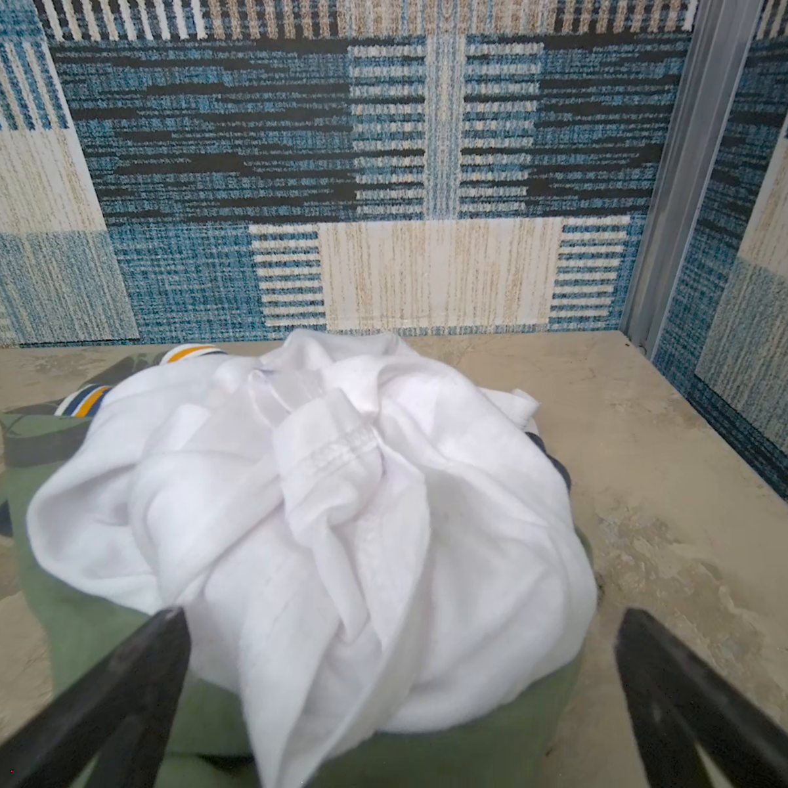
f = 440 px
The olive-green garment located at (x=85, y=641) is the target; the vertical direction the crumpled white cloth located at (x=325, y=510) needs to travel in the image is down.
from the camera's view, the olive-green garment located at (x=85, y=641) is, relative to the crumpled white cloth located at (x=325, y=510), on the left.
